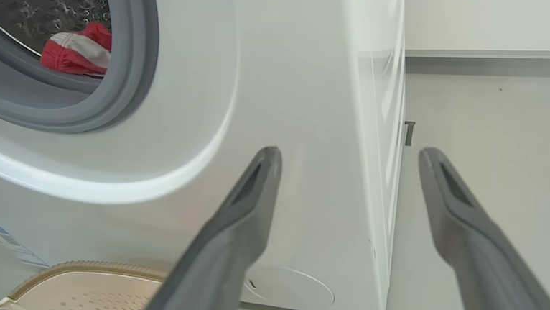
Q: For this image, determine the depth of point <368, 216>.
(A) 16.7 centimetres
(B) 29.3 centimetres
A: (B) 29.3 centimetres
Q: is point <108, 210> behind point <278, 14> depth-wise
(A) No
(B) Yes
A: (B) Yes
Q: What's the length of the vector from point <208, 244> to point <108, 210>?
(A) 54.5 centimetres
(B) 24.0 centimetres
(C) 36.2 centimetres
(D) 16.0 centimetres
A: (C) 36.2 centimetres
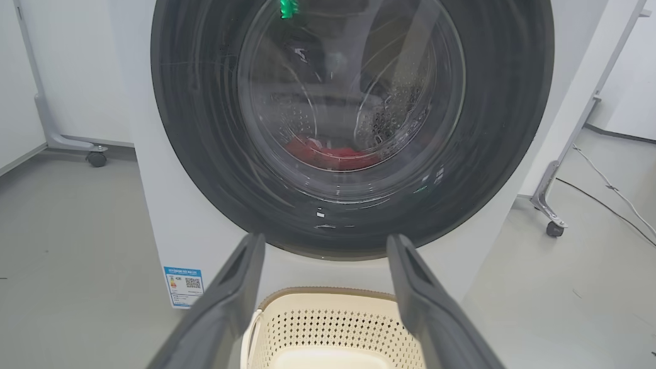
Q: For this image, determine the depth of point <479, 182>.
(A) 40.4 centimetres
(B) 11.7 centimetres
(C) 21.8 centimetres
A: (A) 40.4 centimetres
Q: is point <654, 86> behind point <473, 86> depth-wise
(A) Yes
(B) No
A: (A) Yes
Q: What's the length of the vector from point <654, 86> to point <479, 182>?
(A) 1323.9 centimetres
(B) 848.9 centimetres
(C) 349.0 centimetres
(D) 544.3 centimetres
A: (C) 349.0 centimetres
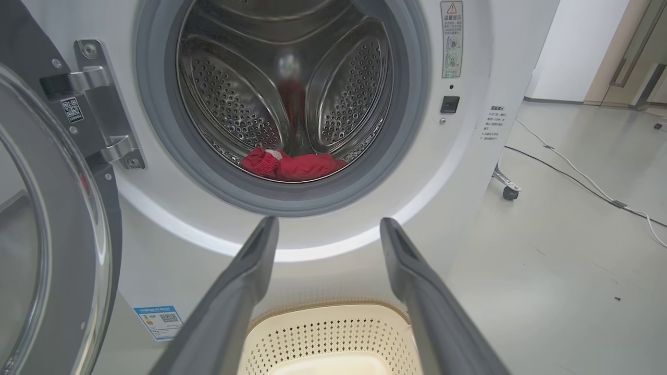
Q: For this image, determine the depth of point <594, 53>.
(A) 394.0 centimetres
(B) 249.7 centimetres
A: (B) 249.7 centimetres
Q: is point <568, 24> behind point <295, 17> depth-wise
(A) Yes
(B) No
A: (A) Yes
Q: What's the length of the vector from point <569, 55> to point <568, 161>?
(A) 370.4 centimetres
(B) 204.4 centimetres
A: (B) 204.4 centimetres
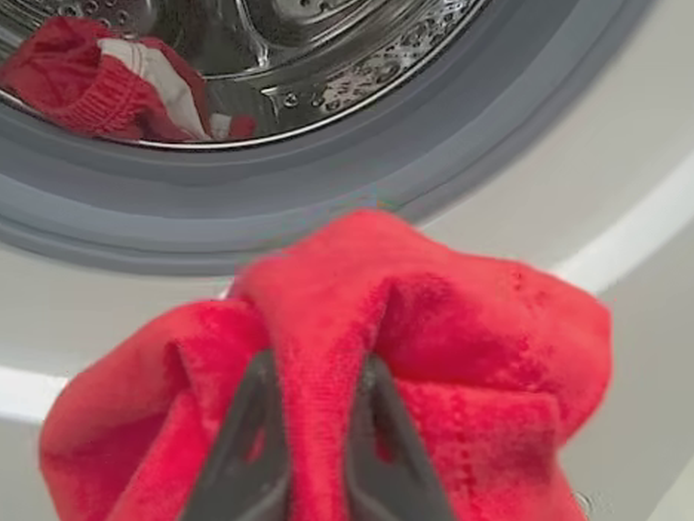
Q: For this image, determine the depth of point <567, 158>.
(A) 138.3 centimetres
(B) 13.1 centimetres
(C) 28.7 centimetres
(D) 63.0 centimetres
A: (C) 28.7 centimetres
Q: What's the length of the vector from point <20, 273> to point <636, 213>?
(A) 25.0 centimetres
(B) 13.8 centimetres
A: (A) 25.0 centimetres
